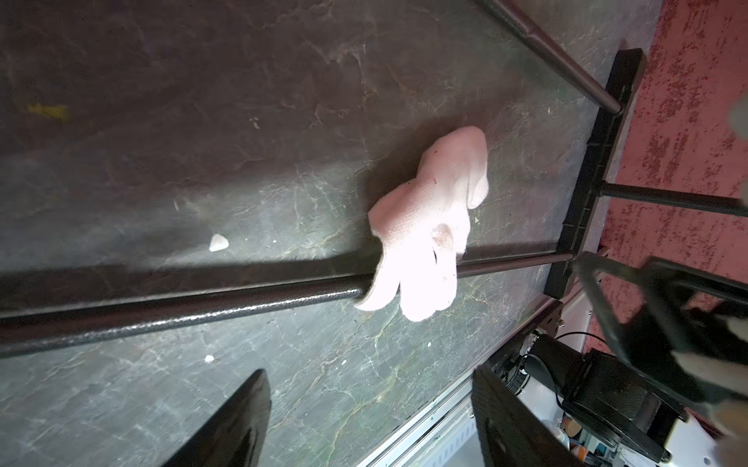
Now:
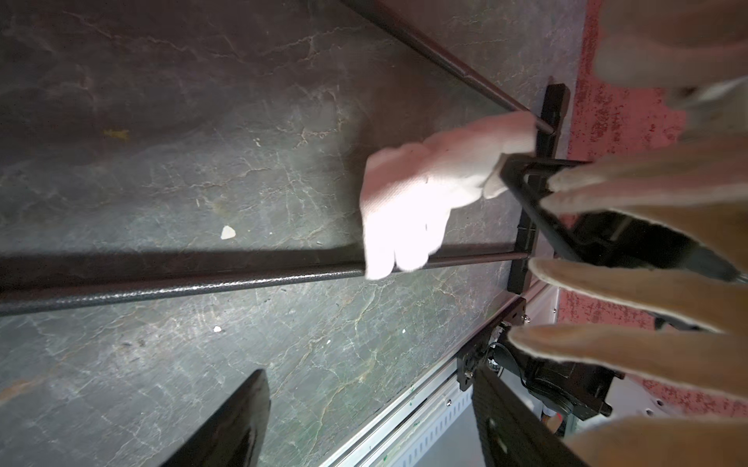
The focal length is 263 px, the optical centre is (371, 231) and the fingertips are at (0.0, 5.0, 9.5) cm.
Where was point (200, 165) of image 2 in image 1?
[178, 155]
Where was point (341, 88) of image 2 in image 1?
[369, 48]
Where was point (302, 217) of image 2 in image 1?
[314, 220]
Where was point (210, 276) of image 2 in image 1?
[197, 301]
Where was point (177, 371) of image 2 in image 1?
[161, 410]
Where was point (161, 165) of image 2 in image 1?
[121, 157]
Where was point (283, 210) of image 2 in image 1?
[290, 212]
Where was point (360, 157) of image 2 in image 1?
[388, 142]
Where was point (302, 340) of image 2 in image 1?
[313, 363]
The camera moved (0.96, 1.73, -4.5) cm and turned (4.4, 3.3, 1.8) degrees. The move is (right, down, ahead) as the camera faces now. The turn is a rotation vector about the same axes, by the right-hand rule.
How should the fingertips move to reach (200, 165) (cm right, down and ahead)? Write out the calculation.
Same point in image 1: (178, 155)
Lens distortion: small
With the camera's turn undone = (178, 155) rotated by (-4.4, -3.3, -1.8) degrees = (156, 180)
Parallax in x = 156 - 200 = -44 px
Pixels from centre = 156 - 371 = -215 px
Depth = (focal length · move right - pixels from centre · move ahead) / parallax = (263 · 0.96 - (-215) · (-4.5)) / (-44) = (252.48 - 967.5) / (-44) = -715.02 / (-44) = 16.3 cm
Right of the camera ≈ -10.6 cm
Down from the camera ≈ -3.9 cm
From the fingertips = (right, down, depth) - fingertips = (-10.6, -3.9, 16.3) - (0.0, 5.0, 9.5) = (-10.6, -8.9, 6.8) cm
Between the fingers? no
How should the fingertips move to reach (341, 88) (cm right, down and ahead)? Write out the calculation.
Same point in image 1: (369, 48)
Lens distortion: small
With the camera's turn undone = (369, 48) rotated by (-4.4, -3.3, -1.8) degrees = (349, 76)
Parallax in y = 76 - 88 = -12 px
Pixels from centre = 76 - 231 = -155 px
Depth = (focal length · move down - pixels from centre · move ahead) / parallax = (263 · 1.73 - (-155) · (-4.5)) / (-12) = (454.99 - 697.5) / (-12) = -242.51 / (-12) = 20.2 cm
Right of the camera ≈ -2.3 cm
Down from the camera ≈ -10.3 cm
From the fingertips = (right, down, depth) - fingertips = (-2.3, -10.3, 20.2) - (0.0, 5.0, 9.5) = (-2.3, -15.3, 10.7) cm
Between the fingers? no
